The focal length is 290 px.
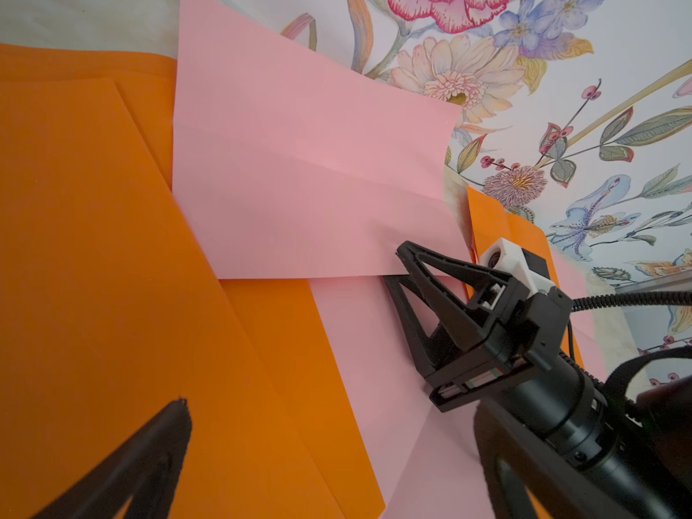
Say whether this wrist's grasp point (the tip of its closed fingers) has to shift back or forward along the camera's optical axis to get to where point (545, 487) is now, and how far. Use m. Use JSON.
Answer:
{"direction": "back", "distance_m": 0.027}

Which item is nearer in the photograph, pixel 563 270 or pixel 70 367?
pixel 70 367

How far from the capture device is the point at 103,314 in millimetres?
132

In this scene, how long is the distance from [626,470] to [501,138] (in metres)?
0.33

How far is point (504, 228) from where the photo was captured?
396 millimetres

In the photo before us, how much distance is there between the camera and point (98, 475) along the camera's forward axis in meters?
0.06

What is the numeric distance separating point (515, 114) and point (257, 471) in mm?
404

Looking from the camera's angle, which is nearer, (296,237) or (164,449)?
(164,449)

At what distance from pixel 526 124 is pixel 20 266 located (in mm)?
454

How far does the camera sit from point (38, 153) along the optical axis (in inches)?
5.30

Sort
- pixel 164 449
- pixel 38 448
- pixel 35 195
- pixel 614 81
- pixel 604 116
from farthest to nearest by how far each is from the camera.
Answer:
pixel 604 116
pixel 614 81
pixel 35 195
pixel 38 448
pixel 164 449

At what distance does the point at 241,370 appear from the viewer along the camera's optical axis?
15.8 cm

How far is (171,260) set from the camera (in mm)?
154

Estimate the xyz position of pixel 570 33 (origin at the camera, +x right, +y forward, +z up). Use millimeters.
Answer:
(207, 274, 196)

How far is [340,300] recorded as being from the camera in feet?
0.71

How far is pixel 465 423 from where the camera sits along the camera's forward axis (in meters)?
0.25

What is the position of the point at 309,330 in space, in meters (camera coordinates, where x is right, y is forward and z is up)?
(-0.024, 0.193, -0.044)

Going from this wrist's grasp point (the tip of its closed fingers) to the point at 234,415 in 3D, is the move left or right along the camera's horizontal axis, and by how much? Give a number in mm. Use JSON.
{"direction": "left", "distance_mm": 54}

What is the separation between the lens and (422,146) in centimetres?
31.6

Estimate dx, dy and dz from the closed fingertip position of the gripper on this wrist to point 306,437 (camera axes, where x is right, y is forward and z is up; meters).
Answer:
(-0.019, 0.073, -0.048)

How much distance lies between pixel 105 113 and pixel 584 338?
0.61 meters

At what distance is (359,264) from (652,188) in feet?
1.55

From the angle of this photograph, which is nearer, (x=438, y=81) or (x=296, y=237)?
(x=296, y=237)

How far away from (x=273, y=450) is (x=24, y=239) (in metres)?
0.15

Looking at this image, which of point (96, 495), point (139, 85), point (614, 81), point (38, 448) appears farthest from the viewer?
point (614, 81)

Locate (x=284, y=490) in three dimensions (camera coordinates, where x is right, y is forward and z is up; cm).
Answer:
(-3.2, 15.2, -11.2)

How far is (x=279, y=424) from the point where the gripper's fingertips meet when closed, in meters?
0.08
